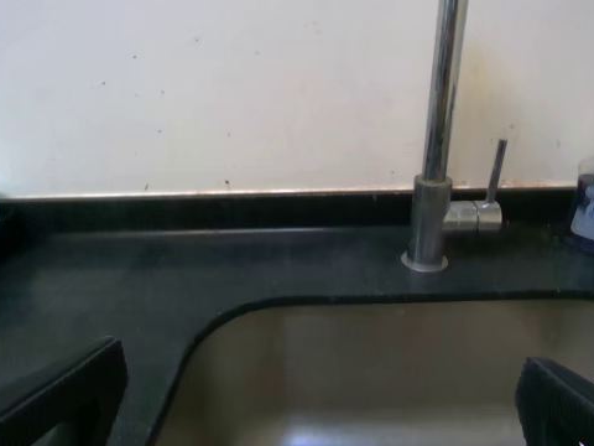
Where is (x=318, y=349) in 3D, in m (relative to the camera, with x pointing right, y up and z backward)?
(0.022, -0.124, -0.394)

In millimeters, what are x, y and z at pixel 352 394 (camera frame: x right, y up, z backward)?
(57, -177, -413)

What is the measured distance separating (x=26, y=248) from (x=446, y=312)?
0.481 meters

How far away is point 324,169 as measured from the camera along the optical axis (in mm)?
484

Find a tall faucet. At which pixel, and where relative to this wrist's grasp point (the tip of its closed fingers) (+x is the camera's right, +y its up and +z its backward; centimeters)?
[437,136], offset (12.2, 11.0, -26.4)

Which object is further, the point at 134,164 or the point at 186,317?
the point at 134,164

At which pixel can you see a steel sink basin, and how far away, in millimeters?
(423, 359), 395 millimeters

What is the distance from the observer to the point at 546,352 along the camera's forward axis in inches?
15.25

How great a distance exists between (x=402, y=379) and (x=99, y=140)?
1.421ft

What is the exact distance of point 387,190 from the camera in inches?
18.85

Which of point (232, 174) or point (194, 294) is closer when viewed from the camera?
point (194, 294)

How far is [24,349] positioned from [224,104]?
0.303 m

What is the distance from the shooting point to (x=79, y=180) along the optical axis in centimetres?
51.0

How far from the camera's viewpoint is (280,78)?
1.469ft

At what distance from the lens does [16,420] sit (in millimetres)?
67

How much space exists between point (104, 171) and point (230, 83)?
7.52 inches

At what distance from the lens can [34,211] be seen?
0.503 metres

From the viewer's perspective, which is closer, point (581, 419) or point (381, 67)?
point (581, 419)

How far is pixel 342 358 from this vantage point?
1.303 ft
